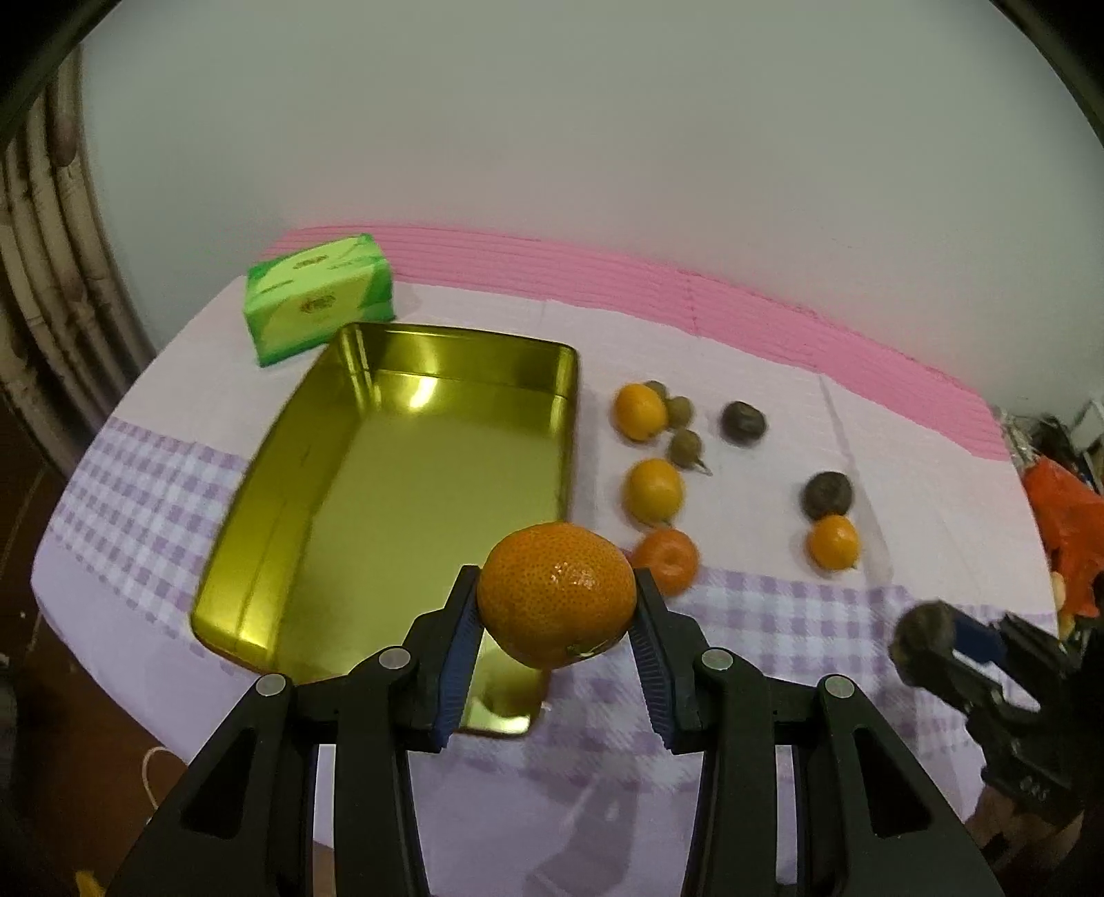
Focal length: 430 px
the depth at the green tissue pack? The depth is 28.6 cm.
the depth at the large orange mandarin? The depth is 9.2 cm.
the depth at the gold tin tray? The depth is 21.7 cm.
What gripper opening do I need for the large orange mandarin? Maybe 3.9 cm.
